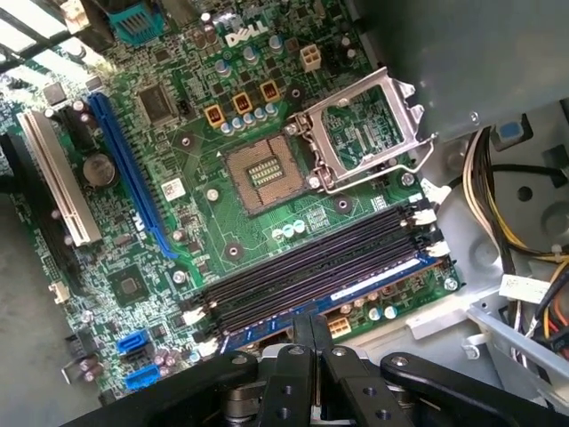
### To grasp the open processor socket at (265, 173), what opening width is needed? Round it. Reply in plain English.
Around 4 centimeters, I'd say.

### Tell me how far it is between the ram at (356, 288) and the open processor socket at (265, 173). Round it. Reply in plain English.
Close to 9 centimeters.

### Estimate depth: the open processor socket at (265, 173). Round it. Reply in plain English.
Close to 22 centimeters.

